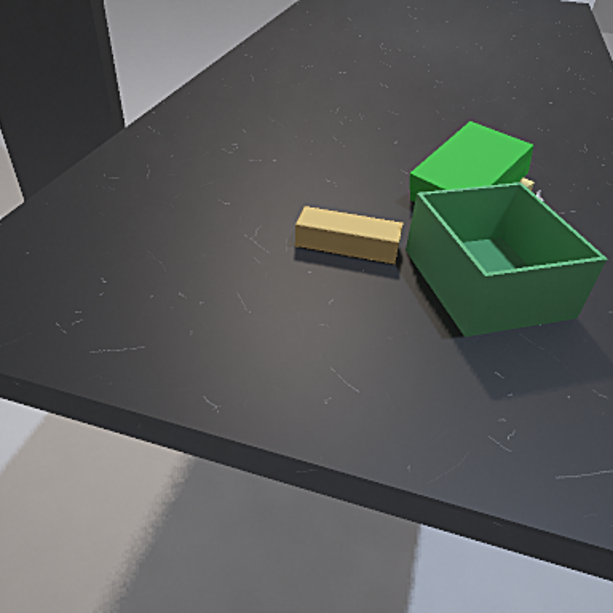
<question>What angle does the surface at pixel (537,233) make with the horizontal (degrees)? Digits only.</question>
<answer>90</answer>
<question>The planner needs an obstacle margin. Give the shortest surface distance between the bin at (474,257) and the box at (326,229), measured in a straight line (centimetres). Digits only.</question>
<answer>0.7</answer>
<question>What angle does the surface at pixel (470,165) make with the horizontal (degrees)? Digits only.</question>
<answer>17</answer>
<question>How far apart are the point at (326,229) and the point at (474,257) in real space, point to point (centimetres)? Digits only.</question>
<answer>13.8</answer>
